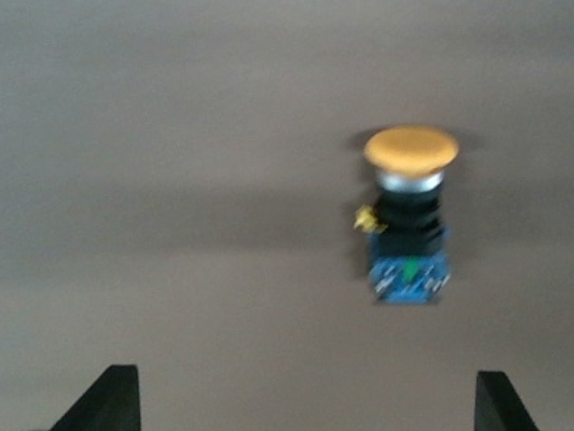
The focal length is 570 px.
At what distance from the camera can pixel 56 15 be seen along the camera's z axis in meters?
0.25

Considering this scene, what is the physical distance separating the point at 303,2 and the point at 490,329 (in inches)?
7.75

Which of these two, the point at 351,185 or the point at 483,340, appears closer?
the point at 351,185

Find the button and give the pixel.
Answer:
[407, 213]

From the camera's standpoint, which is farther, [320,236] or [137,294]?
[137,294]

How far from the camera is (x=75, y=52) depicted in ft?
0.85

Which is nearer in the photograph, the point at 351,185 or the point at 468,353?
the point at 351,185

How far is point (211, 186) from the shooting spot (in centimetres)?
28.2

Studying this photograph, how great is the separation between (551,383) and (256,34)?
0.25 m

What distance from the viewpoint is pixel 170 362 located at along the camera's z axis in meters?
0.33

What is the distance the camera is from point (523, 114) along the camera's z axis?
254 mm

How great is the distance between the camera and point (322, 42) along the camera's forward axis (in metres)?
0.25

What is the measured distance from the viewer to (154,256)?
0.30 metres

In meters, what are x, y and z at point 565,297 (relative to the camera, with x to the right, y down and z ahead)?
(0.149, 0.044, 0.294)

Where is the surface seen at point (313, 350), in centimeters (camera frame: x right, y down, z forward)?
(1.5, 7.4, 32.0)

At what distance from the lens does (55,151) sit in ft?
0.92

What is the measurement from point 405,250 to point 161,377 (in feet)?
0.53

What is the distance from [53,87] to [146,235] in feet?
0.27
